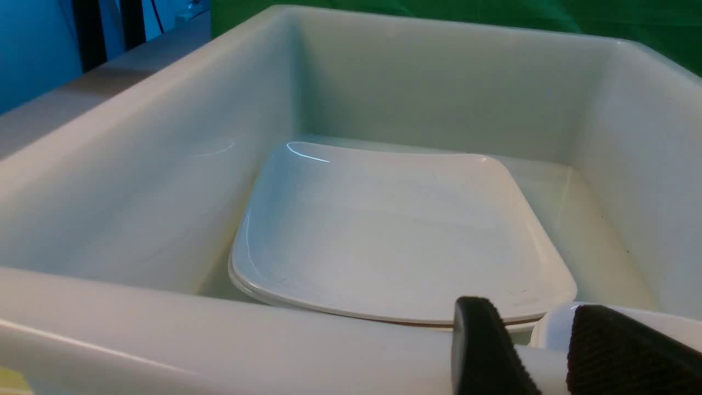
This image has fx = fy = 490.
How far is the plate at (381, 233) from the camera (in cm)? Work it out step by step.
Real size ≈ 23.7 cm
Edges: (241, 224), (553, 246)
Size in the image = √((553 - 241)² + (246 - 224)²) = 313 px
Depth = focal length × real size / size in the image = 490 × 23.7 / 313 = 37.1 cm
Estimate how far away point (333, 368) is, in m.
0.13
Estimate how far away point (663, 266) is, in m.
0.38
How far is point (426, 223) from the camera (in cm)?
41.8
